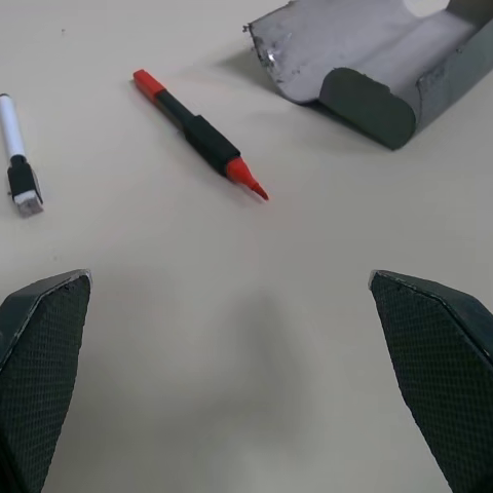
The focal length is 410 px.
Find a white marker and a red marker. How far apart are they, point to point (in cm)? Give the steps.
White marker: at (25, 190), depth ≈ 19.7 cm
Red marker: at (207, 141), depth ≈ 21.4 cm
Offset in the image plane ≈ 9.4 cm
Depth offset = 21.4 - 19.7 = 1.7 cm
Total distance = √(offset in the image plane² + depth offset²) = √(9.4² + 1.7²) = 9.6 cm
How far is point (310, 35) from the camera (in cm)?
27.8
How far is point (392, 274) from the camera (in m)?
0.097
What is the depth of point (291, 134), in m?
0.226
